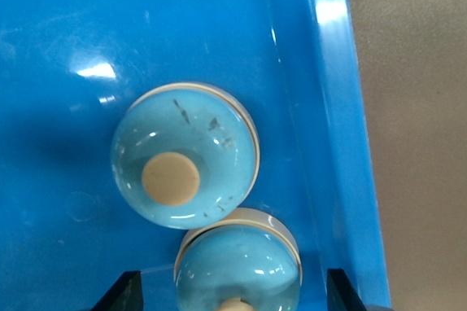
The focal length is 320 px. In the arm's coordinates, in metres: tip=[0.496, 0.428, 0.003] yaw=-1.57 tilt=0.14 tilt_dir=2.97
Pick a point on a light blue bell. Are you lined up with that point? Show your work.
Light blue bell: pixel (236, 273)
Spot straight below the gripper: (234, 275)
Offset right in the picture ≈ 0.004 m
Offset up in the picture ≈ 0.022 m
Picture right, in the arm's axes = (cos(yaw), sin(yaw)) = (cos(-1.57), sin(-1.57)) = (0.001, -1.000)
Picture up, in the arm's axes = (-sin(yaw), cos(yaw)) = (1.000, 0.001)
Move = offset right · picture right + offset up · picture up = 0.004 · (0.001, -1.000) + 0.022 · (1.000, 0.001) = (0.022, -0.004) m
Target = tip + move = (0.496, 0.428) + (0.022, -0.004) = (0.518, 0.424) m
Distance to move = √(0.022² + (-0.004)²) = 0.022 m
Lined up (within 0.02 m)? 0.022 ≥ 0.02, so no
